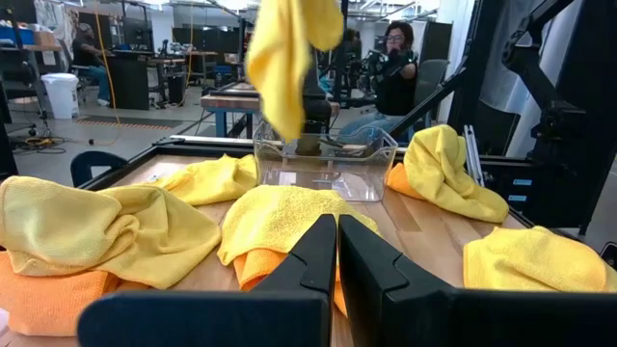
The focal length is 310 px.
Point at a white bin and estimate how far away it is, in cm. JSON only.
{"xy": [61, 82], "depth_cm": 362.9}
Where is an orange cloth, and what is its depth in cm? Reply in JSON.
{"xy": [43, 302], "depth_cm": 26.2}
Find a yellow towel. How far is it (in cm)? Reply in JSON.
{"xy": [122, 230], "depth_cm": 32.7}
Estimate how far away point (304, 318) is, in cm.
3.5
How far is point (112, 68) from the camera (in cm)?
403.6
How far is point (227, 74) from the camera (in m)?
4.183
